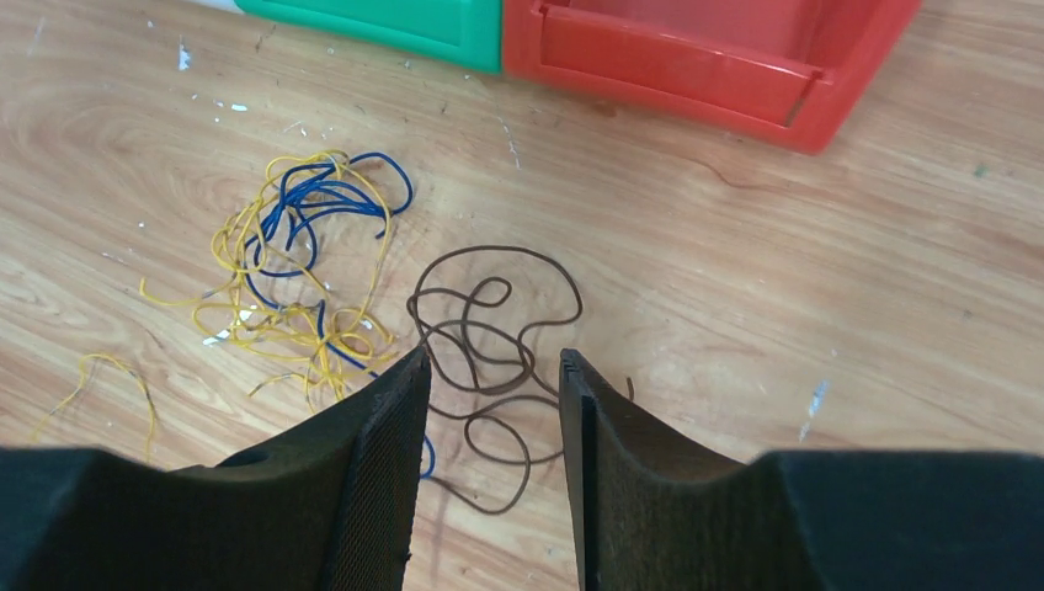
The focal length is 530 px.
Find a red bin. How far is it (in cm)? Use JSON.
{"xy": [758, 67], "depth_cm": 17.1}
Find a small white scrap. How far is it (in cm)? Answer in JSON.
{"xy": [182, 52], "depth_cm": 26.4}
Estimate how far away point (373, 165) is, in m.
0.24
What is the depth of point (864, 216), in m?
0.20
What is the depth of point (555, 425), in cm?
22.5
